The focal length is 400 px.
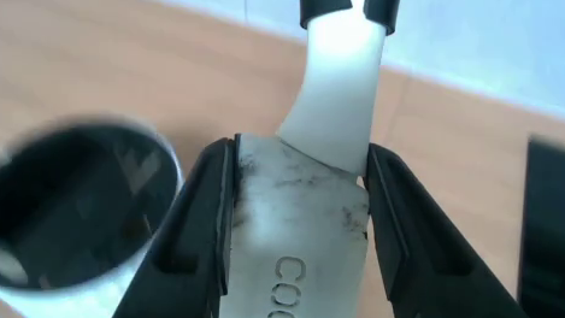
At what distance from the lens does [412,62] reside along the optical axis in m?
0.671

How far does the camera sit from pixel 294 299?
0.123 m

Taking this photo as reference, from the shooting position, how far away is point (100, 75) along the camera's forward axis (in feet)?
2.120

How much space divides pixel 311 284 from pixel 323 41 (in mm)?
77

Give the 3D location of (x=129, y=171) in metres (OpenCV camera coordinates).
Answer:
(-0.115, 0.009, 0.290)

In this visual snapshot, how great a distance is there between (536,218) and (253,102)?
421 mm

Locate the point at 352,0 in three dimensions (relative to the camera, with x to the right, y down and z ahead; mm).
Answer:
(21, -49, 122)

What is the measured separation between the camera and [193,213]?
0.312 feet

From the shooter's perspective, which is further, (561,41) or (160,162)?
(561,41)

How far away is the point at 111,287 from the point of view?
0.235 meters

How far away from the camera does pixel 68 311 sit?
0.235m

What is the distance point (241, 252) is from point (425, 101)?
0.587 m

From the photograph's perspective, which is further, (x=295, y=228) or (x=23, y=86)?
(x=23, y=86)

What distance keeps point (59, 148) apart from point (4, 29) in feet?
1.945

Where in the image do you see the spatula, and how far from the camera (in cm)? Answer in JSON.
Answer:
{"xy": [301, 239], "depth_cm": 12.0}

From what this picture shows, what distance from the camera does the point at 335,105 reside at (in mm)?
127

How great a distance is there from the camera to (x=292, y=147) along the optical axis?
0.423 feet

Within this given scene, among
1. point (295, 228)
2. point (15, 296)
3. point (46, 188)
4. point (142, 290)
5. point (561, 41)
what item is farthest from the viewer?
point (561, 41)
